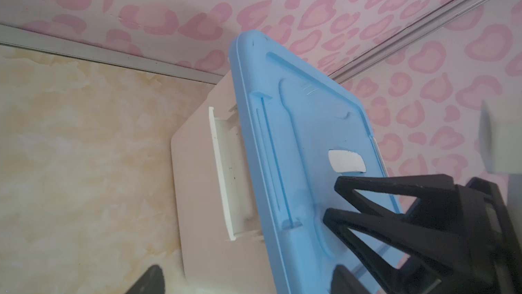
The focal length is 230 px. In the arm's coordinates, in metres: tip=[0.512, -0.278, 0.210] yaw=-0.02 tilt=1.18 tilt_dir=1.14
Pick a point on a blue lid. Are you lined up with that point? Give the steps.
Blue lid: at (303, 116)
Where the gripper would land if lowered vertically: (93, 290)
Error right in the picture ≈ 0.098 m
Error up in the picture ≈ 0.140 m
Picture right, in the arm's axes = (cos(yaw), sin(yaw)) = (cos(-0.02), sin(-0.02)) = (1.000, -0.020)
Picture up, in the arm's axes = (-sin(yaw), cos(yaw)) = (0.020, 1.000)
Move = error right × picture right + error up × picture up = 0.098 × (1.000, -0.020) + 0.140 × (0.020, 1.000) = (0.101, 0.138) m
New position = tip + move = (0.512, -0.278) + (0.101, 0.138) = (0.613, -0.140) m
Distance to move = √(0.101² + 0.138²) = 0.171 m
Lined up (within 0.02 m)? 0.171 ≥ 0.02, so no
